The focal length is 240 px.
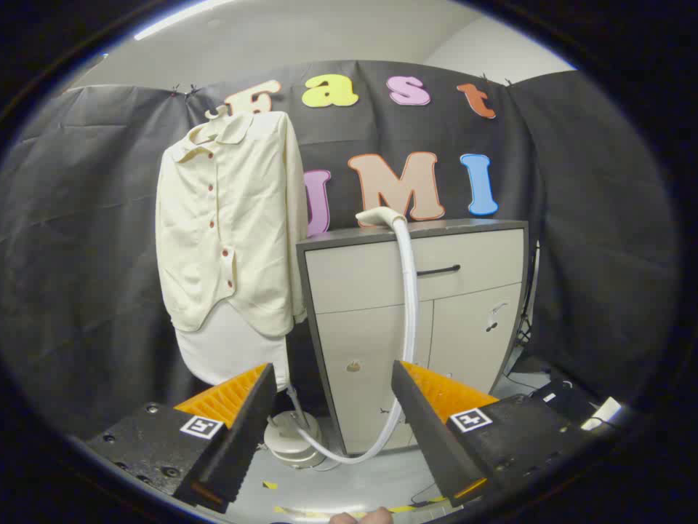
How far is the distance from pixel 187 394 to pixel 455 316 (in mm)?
914

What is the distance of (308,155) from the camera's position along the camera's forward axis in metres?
0.786

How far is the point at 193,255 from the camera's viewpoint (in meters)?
0.477

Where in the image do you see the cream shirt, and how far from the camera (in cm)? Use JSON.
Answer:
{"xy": [229, 218], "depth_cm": 46.5}

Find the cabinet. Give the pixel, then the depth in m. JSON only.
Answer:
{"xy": [364, 335], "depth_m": 0.493}

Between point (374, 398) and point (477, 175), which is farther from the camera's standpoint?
point (477, 175)

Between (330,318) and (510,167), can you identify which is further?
(510,167)

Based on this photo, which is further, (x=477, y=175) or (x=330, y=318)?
(x=477, y=175)

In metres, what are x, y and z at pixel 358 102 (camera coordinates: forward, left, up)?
(0.742, -0.051, 0.731)

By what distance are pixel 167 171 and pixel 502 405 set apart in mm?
762

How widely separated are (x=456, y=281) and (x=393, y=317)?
16.1 centimetres

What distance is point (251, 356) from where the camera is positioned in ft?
1.603

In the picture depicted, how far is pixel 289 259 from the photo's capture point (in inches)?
19.54

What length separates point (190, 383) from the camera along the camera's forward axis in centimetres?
60.1

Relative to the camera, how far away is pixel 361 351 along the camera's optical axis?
1.651 feet

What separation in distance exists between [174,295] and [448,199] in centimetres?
98.7

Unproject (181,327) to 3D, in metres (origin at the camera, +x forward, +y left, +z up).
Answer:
(0.481, 0.430, -0.191)

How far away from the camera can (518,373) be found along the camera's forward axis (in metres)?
0.994

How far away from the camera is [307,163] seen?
0.793 meters
